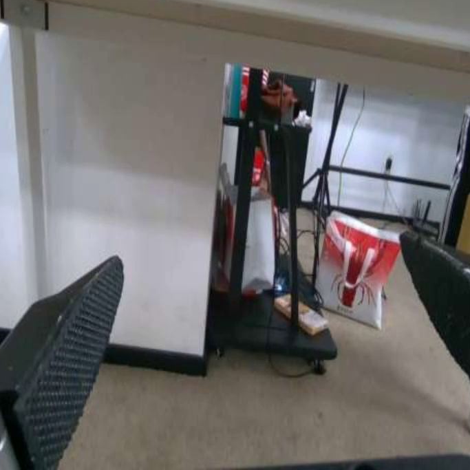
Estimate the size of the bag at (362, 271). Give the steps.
Physical size ≈ 26.1 cm
Endpoints: (320, 261), (387, 277)
Size in pixels = √((387 - 320)² + (277 - 261)²) = 69 px
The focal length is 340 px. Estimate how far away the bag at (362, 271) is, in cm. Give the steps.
Depth = focal length × physical size / size in pixels = 340 × 26.1 / 69 = 128.6 cm
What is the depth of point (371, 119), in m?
2.834
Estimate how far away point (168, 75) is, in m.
0.798
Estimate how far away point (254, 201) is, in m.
1.106
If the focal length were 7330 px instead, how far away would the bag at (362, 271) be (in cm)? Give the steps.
Depth = focal length × physical size / size in pixels = 7330 × 26.1 / 69 = 2772.7 cm
